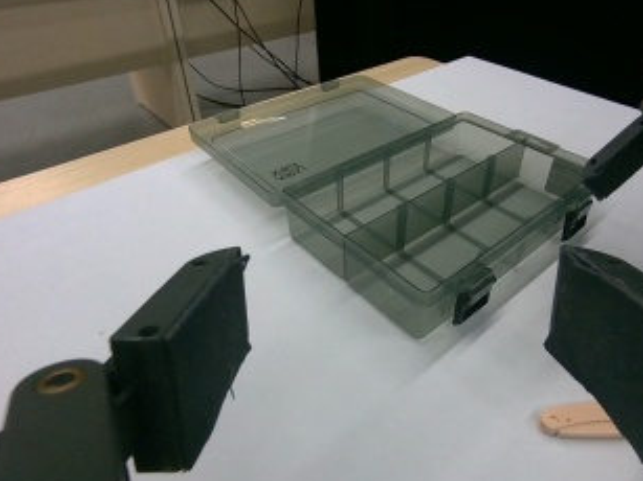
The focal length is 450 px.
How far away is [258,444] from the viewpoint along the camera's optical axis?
21.1 centimetres

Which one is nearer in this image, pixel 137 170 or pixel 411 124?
pixel 137 170

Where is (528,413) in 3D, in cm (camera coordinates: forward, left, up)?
(21.4, -10.2, -8.5)

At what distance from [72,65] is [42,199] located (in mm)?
1200

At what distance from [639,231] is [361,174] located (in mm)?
215

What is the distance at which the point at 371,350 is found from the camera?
24.9 cm

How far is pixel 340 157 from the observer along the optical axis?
0.412m

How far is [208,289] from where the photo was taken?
8.1 centimetres

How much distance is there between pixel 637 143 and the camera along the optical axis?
206 mm

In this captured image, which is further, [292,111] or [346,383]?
[292,111]

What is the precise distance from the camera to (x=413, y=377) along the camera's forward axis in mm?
234

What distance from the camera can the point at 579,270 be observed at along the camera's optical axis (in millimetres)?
85

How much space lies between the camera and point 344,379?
23.6 cm

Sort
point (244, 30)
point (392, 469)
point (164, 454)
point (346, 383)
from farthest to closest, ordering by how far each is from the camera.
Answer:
point (244, 30) → point (346, 383) → point (392, 469) → point (164, 454)

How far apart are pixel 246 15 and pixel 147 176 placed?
4.495 feet

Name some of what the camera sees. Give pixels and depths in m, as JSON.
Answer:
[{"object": "stick", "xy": [574, 421], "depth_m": 0.203}]

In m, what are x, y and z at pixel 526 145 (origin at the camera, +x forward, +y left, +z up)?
(0.350, -0.165, 0.076)

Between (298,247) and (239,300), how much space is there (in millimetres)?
224
